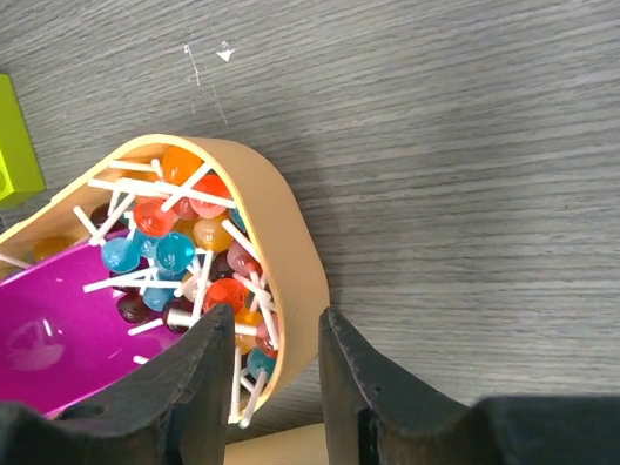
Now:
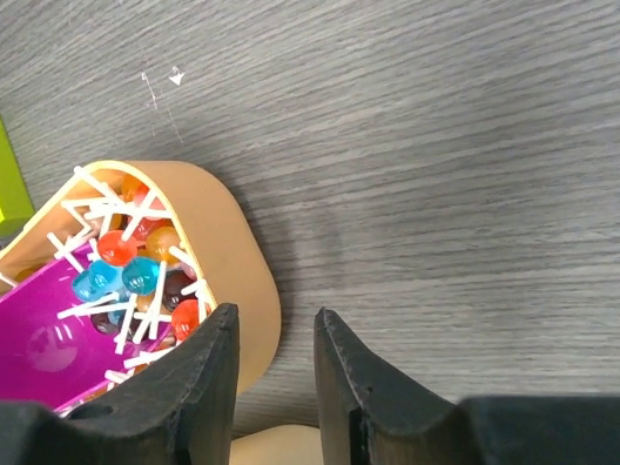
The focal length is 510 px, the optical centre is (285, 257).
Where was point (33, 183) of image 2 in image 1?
[45, 155]
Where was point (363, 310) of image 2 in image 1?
[417, 310]
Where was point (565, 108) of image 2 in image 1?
out of view
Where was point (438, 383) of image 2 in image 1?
[493, 388]
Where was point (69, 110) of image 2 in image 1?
[95, 79]
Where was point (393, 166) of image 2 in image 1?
[466, 164]
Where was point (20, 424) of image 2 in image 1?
on the gripper
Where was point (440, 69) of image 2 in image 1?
[528, 68]
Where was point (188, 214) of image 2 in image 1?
[251, 201]
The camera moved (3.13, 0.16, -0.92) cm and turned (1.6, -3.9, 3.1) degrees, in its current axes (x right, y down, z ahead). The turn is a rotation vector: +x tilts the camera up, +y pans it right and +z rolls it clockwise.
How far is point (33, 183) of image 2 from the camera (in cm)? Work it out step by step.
Same point in image 1: (45, 155)
Lens distortion: small
Corrected for the turn = (45, 155) rotated by (-1.6, 3.9, -3.1) degrees = (83, 184)
Parallax in x = 83 - 33 = 50 px
Pixels from centre = 83 - 285 = -202 px
Depth = (focal length · move right - pixels from centre · move ahead) / parallax = (510 · 3.13 - (-202) · (-0.92)) / 50 = (1596.3 - 185.84) / 50 = 1410.46 / 50 = 28.2 cm
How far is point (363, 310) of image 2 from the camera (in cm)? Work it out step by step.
Same point in image 1: (417, 310)
Lens distortion: small
Corrected for the turn = (417, 310) rotated by (-1.6, 3.9, -3.1) degrees = (458, 317)
Parallax in x = 458 - 363 = 95 px
Pixels from centre = 458 - 285 = 173 px
Depth = (focal length · move right - pixels from centre · move ahead) / parallax = (510 · 3.13 - 173 · (-0.92)) / 95 = (1596.3 - (-159.16)) / 95 = 1755.46 / 95 = 18.5 cm
